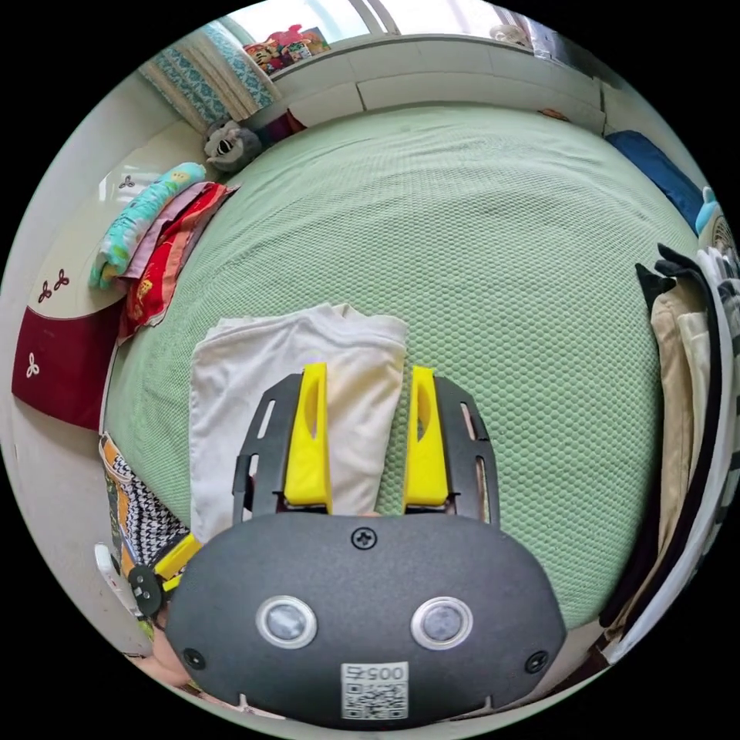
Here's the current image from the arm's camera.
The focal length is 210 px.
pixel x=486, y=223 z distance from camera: 19.9 centimetres.
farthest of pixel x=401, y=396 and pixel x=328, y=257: Pixel x=328, y=257.
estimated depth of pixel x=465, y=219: 20.7 centimetres.
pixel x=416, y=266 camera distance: 20.9 centimetres.
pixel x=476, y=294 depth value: 18.2 centimetres.
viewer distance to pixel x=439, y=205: 22.3 centimetres.
